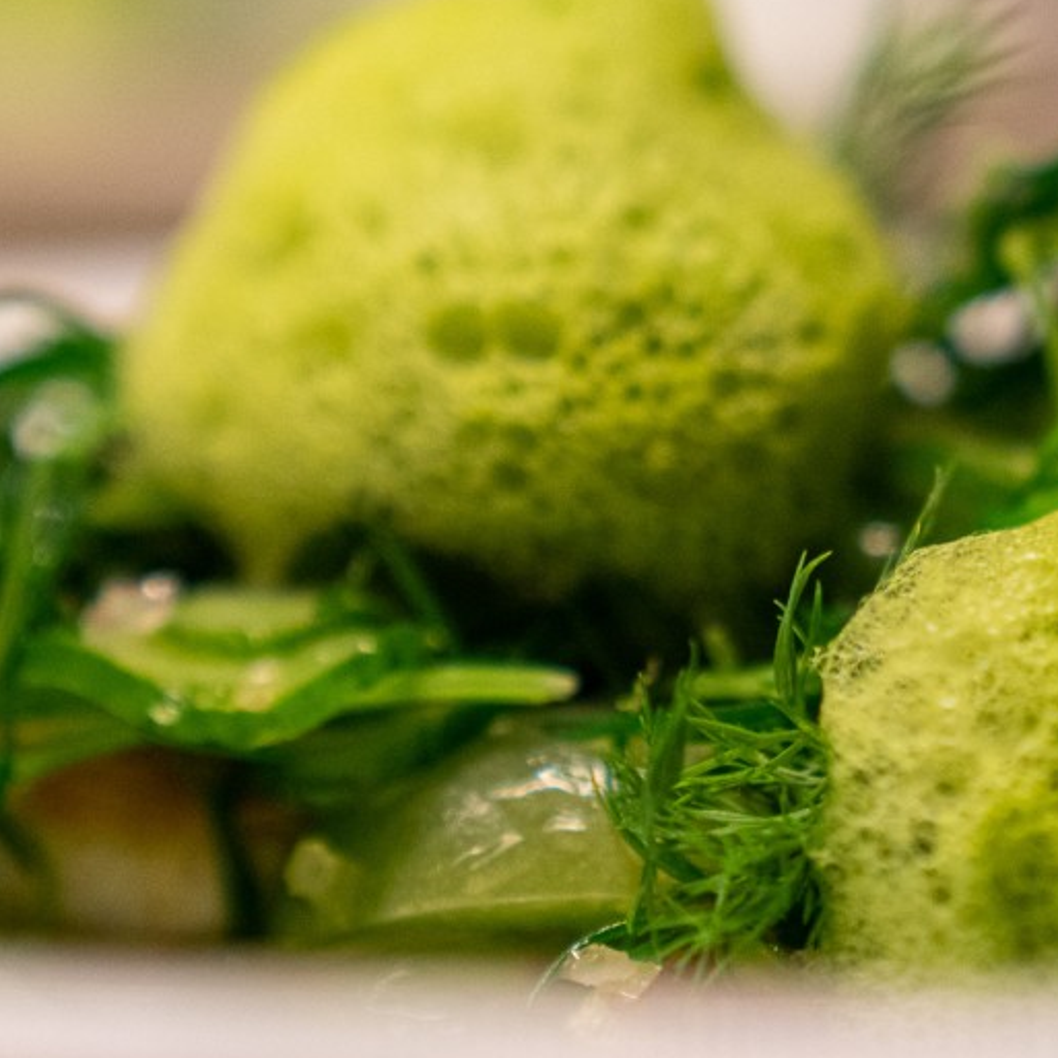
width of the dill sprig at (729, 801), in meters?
roughly 0.010 m
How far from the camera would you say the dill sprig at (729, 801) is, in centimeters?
roughly 17.0 cm
